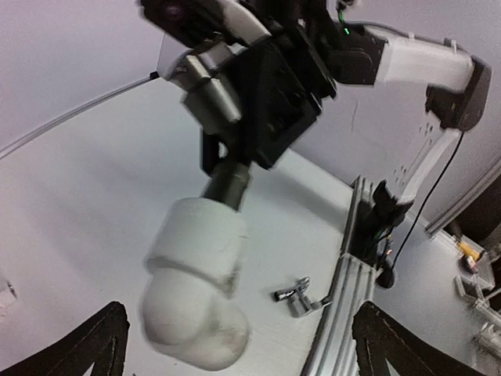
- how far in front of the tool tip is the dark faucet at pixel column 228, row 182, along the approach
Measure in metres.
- ~0.049 metres
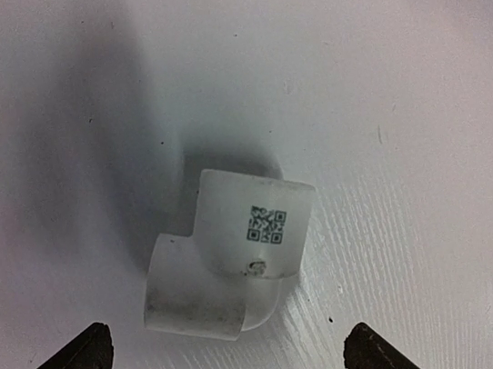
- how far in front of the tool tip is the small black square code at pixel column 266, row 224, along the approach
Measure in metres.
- ~0.013 metres
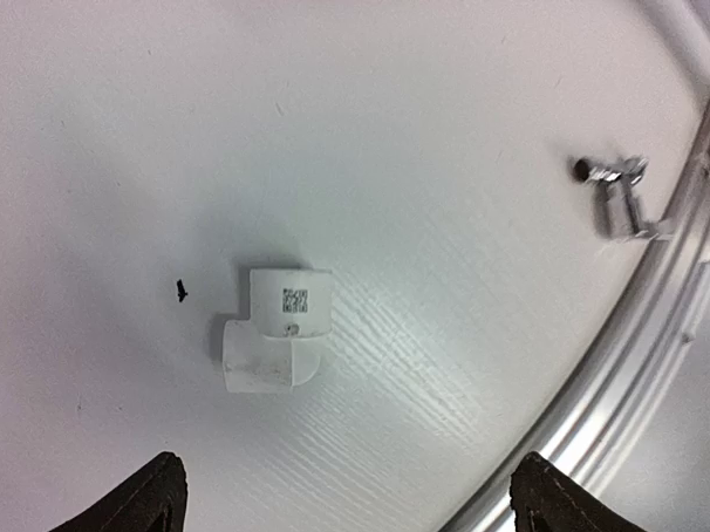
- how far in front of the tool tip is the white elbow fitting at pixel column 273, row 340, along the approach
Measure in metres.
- ~0.076 metres
